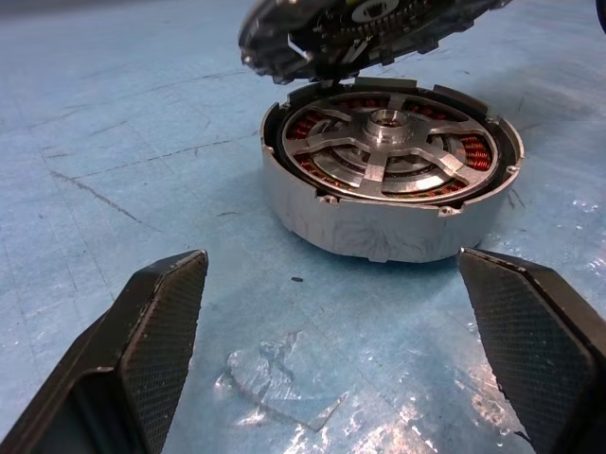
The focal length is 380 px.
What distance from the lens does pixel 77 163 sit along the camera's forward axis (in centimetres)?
18.4

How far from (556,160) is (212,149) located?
174 mm

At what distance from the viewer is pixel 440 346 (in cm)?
11.2

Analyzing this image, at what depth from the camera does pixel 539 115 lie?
0.714 feet

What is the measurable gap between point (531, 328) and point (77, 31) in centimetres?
41.9

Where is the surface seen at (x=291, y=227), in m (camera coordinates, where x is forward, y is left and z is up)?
(0.133, 0.004, 0.000)

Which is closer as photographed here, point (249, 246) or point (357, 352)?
point (357, 352)

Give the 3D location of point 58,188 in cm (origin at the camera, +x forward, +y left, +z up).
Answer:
(17.0, 11.1, 1.8)

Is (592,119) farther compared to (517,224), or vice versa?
(592,119)

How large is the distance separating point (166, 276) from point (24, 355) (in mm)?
70

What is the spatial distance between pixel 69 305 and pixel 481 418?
0.130 metres

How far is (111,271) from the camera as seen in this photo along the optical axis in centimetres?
13.3

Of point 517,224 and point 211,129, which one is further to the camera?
point 211,129

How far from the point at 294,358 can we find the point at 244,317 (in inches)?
0.85

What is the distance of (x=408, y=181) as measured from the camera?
0.127 meters

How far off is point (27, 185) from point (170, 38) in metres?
0.213

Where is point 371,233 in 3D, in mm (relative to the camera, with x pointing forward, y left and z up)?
(117, -22, -1)

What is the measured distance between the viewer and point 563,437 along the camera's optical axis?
0.210ft

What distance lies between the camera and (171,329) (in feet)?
0.256

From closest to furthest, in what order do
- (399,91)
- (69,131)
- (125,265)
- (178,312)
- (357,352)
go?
1. (178,312)
2. (357,352)
3. (125,265)
4. (399,91)
5. (69,131)

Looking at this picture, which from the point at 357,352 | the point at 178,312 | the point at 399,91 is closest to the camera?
the point at 178,312

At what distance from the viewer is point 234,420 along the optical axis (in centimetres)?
9.7

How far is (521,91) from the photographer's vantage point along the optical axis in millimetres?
242
